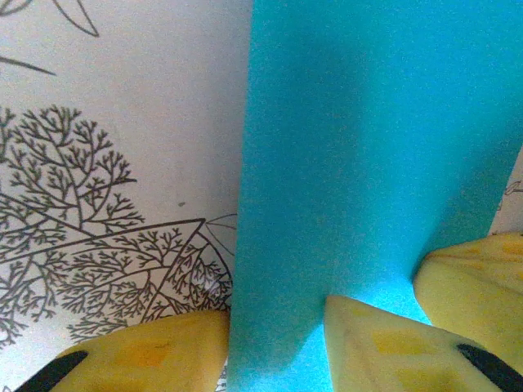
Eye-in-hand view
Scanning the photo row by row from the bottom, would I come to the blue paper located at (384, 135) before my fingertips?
No.
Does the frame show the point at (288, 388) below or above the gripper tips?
Below.
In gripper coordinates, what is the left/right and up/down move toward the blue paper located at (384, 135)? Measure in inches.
Right: 1.1in, up: 2.0in.
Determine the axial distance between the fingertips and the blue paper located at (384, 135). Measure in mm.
8mm.
